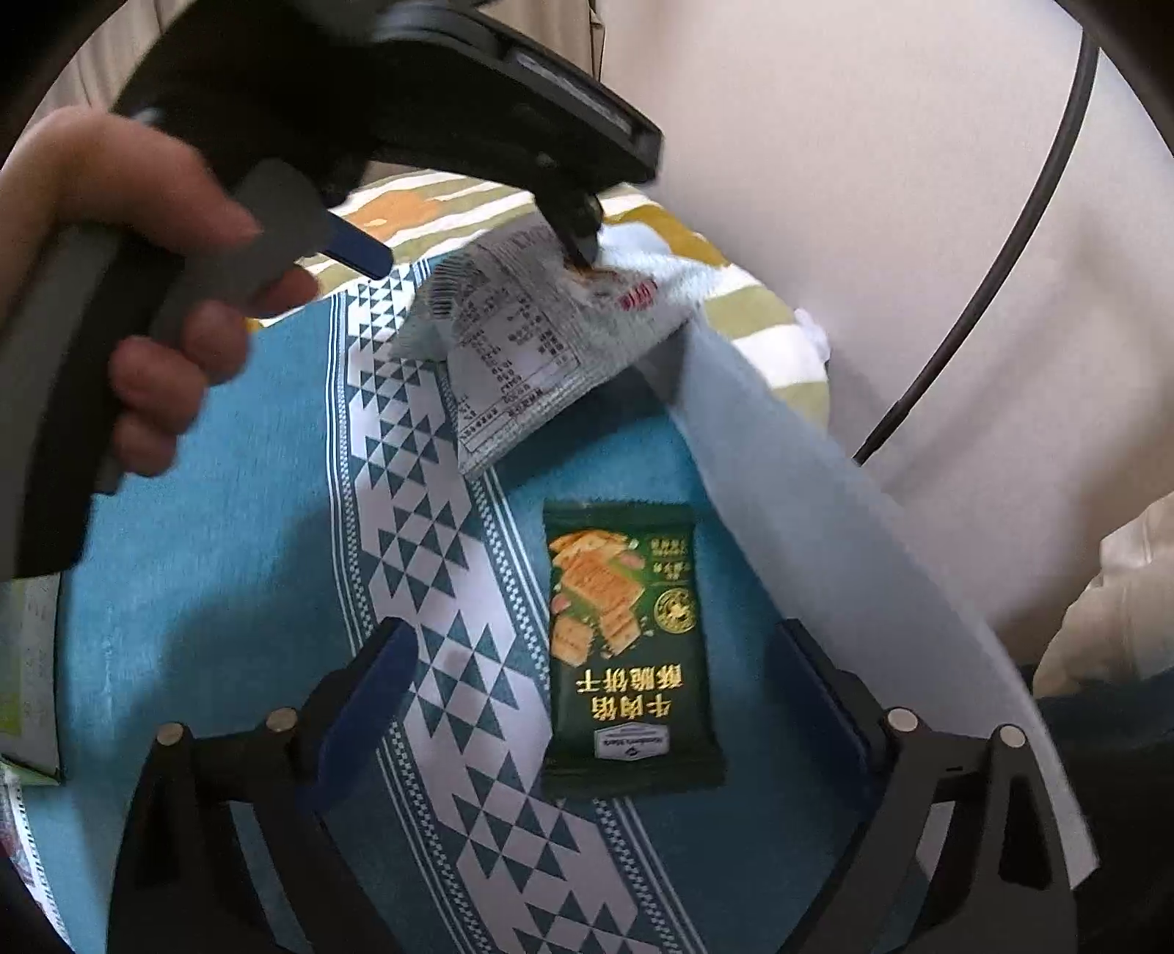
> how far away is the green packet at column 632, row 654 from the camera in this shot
12.9 cm.
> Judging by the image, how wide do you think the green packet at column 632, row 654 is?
4.8 cm.
